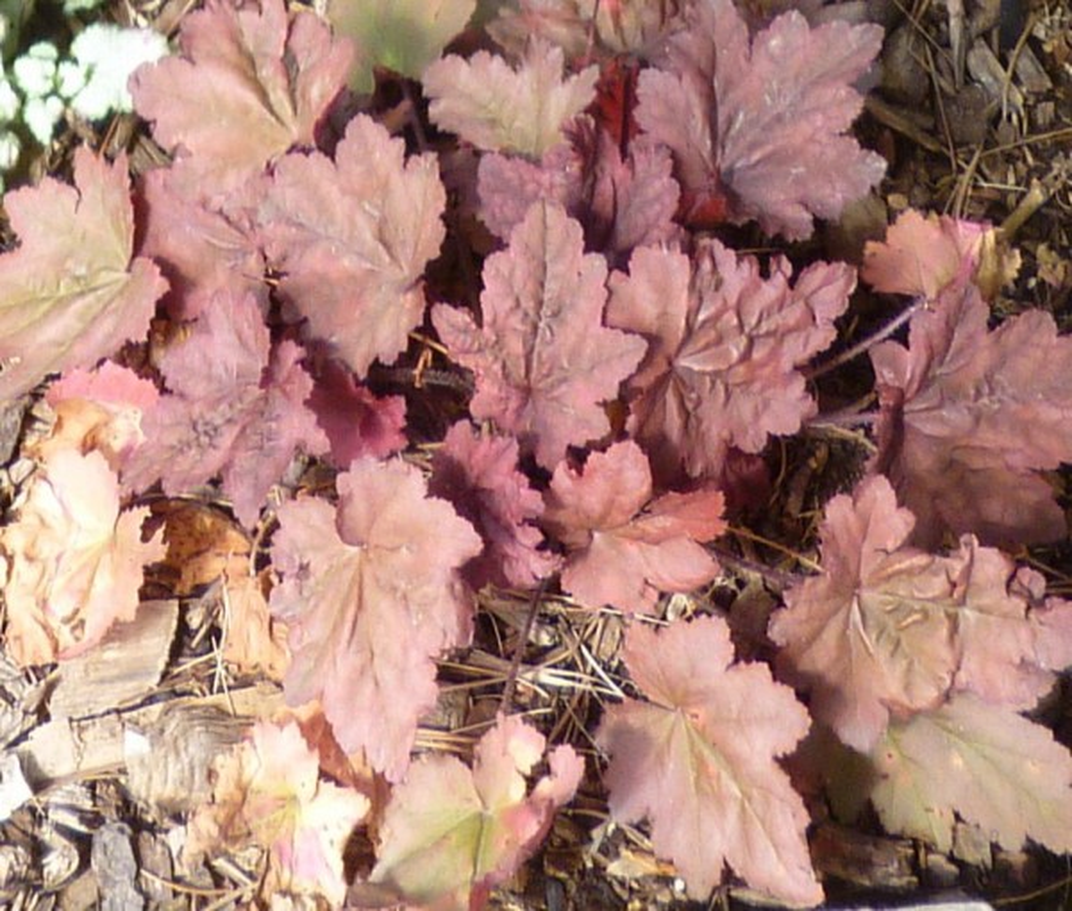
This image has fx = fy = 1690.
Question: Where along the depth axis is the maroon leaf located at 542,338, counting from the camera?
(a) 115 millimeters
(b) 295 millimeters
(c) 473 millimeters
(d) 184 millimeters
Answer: (c) 473 millimeters

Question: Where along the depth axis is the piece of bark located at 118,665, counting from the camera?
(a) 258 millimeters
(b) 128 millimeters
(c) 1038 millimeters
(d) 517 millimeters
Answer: (d) 517 millimeters

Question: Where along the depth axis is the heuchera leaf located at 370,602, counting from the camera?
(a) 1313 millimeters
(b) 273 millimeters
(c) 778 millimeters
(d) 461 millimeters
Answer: (d) 461 millimeters

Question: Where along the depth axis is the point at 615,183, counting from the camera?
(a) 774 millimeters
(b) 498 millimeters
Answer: (b) 498 millimeters

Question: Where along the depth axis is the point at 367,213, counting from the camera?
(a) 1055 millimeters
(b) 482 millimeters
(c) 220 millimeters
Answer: (b) 482 millimeters

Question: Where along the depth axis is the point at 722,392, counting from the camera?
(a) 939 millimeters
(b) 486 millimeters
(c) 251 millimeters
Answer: (b) 486 millimeters

